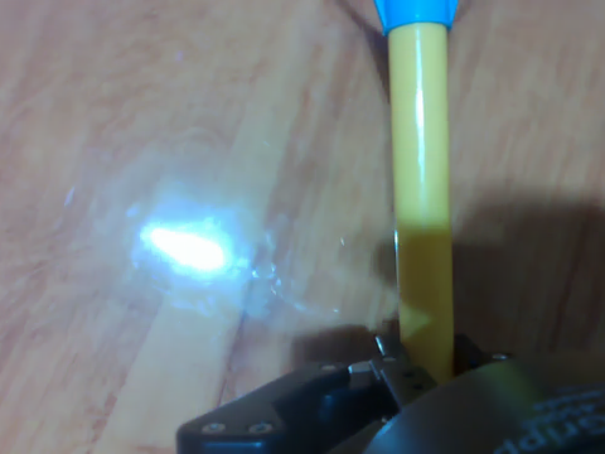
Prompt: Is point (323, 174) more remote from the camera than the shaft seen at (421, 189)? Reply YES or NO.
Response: YES

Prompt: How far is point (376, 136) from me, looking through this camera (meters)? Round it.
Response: 0.28

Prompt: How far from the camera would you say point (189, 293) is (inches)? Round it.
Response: 11

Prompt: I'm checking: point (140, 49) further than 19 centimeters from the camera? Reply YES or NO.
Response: YES

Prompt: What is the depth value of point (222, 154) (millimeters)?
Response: 276

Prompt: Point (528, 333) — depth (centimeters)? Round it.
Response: 28

